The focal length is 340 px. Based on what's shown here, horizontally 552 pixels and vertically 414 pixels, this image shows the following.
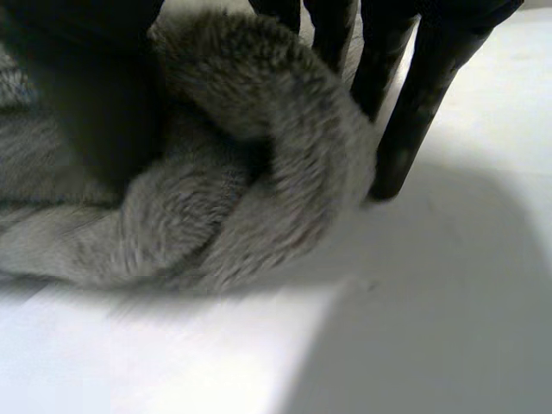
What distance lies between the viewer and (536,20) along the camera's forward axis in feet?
1.282

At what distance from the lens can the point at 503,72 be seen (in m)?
0.233

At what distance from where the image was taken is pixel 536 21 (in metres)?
0.380

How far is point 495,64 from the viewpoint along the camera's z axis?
25.1cm

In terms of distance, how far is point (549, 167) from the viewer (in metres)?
0.140
